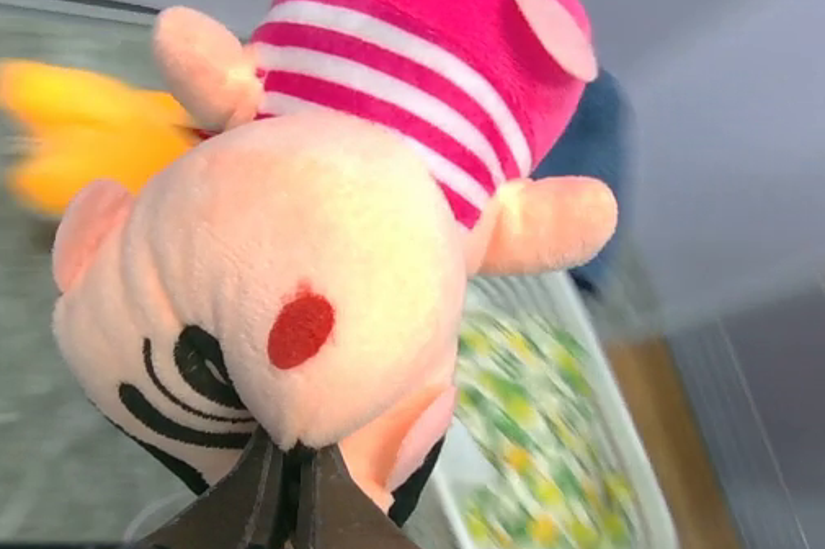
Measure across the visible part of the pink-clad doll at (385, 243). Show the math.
Real size ≈ 13.3 cm
Edge pixels: (56, 243), (602, 243)
Size in the image = 602 - 56 = 546 px
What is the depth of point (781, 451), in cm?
78.2
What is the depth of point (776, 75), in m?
0.729
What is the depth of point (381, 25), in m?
0.149
